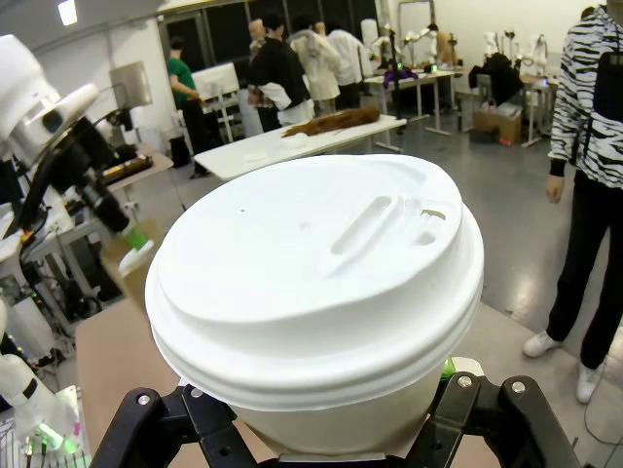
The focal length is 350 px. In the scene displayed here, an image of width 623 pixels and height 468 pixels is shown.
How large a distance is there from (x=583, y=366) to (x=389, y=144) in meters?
3.623

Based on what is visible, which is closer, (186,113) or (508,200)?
(508,200)

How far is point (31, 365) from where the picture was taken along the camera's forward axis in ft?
5.640

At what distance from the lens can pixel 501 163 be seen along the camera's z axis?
3.445 meters

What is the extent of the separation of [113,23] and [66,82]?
125.6 cm

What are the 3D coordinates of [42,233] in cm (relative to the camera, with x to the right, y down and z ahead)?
(-164.7, -5.1, 172.6)

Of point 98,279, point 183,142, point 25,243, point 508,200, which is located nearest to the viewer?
point 25,243

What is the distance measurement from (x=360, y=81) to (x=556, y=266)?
3.688m

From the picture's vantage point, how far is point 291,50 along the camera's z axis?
2843 millimetres

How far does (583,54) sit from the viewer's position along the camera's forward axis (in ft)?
2.480

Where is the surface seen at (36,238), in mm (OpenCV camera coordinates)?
(-1696, -21, 1718)

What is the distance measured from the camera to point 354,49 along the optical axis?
443.8 centimetres

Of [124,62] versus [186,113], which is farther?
[124,62]

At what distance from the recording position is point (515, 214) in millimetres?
2571

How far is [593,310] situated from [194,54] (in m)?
6.746

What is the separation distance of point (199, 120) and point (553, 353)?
4303mm

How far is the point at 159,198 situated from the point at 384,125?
284.6 cm

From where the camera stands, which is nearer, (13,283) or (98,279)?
(13,283)

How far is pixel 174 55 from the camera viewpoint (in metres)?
3.673

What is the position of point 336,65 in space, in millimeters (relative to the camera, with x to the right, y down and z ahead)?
(263, -1861, 3440)

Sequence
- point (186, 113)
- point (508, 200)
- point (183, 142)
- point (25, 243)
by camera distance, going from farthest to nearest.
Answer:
1. point (183, 142)
2. point (186, 113)
3. point (508, 200)
4. point (25, 243)

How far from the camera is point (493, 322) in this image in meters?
1.712

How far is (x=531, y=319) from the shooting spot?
1.668 metres
